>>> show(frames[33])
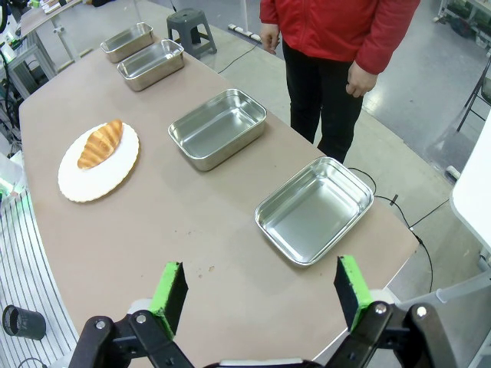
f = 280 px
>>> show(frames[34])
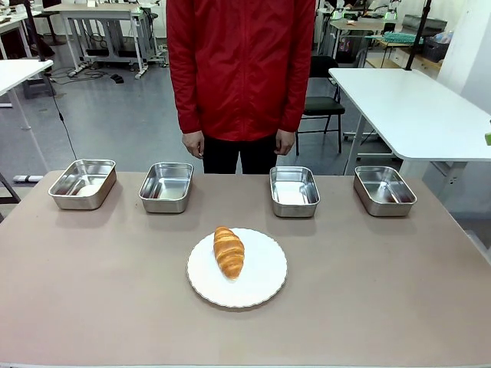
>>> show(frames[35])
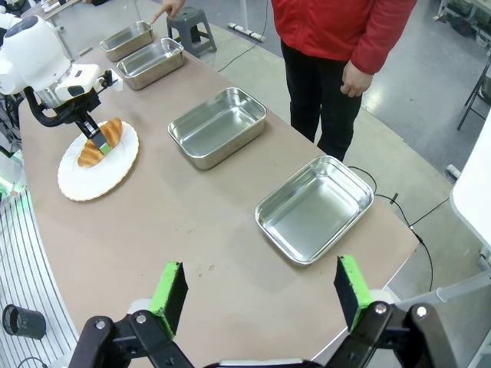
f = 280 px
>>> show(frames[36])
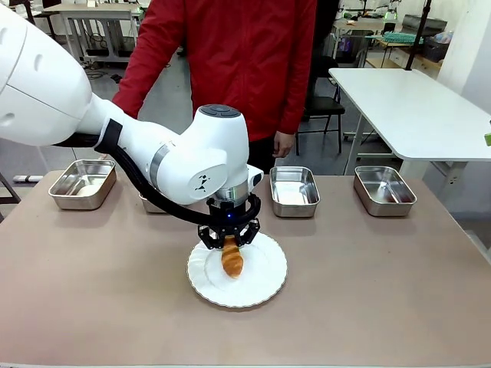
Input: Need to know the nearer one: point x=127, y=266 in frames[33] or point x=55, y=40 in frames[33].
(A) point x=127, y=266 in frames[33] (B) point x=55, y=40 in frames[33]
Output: (A) point x=127, y=266 in frames[33]
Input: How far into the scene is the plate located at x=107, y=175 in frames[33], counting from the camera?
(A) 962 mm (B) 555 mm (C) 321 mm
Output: (B) 555 mm
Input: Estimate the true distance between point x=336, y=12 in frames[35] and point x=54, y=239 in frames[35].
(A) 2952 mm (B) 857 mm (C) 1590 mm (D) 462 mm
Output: (B) 857 mm
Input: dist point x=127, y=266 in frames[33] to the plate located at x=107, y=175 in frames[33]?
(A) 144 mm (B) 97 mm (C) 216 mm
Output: (C) 216 mm
